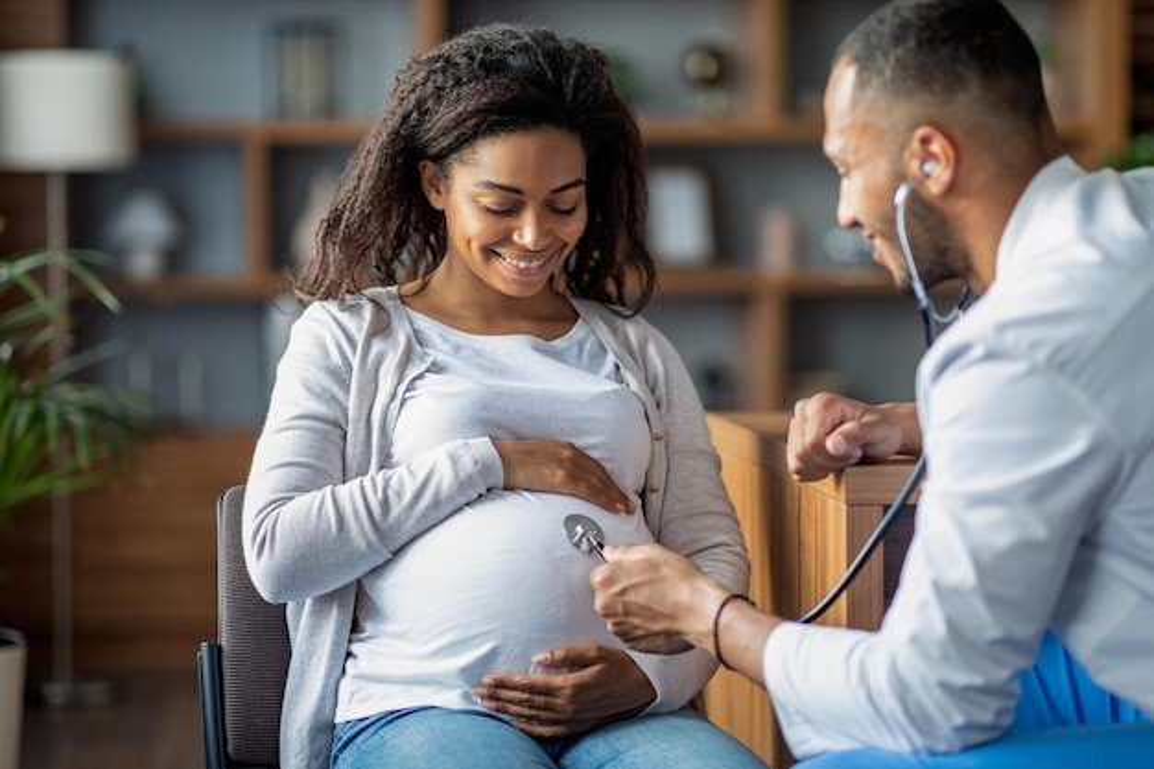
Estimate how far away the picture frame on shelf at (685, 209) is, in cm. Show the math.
Endpoints: (680, 165), (680, 265)
True size ≈ 28.9 cm
Size in pixels = 265 - 165 = 100 px
Focal length ≈ 1860 px
Distance = focal length * true size / size in pixels = 1860 * 28.9 / 100 = 537.5 cm
